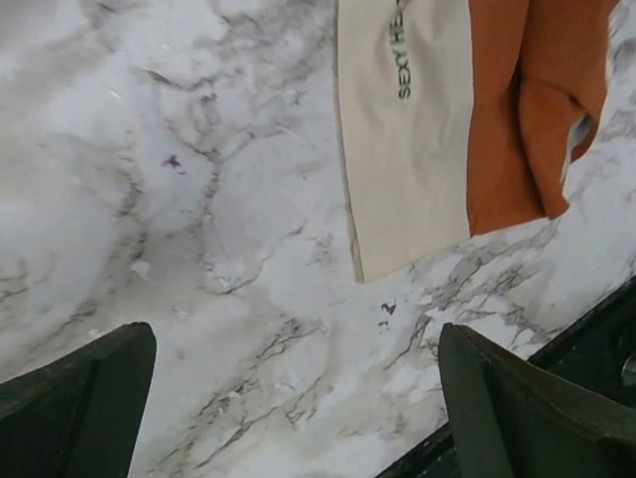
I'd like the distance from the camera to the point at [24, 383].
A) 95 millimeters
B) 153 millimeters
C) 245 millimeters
A)
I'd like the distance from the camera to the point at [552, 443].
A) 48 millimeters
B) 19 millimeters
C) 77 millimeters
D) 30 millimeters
C)
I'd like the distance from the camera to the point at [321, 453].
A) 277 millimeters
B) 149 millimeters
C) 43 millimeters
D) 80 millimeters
A)
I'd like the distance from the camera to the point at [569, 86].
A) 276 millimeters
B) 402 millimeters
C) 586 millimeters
A)
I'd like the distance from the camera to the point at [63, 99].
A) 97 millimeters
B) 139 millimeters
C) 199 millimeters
C)
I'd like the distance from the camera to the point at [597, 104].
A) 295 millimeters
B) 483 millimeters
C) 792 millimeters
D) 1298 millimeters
A)
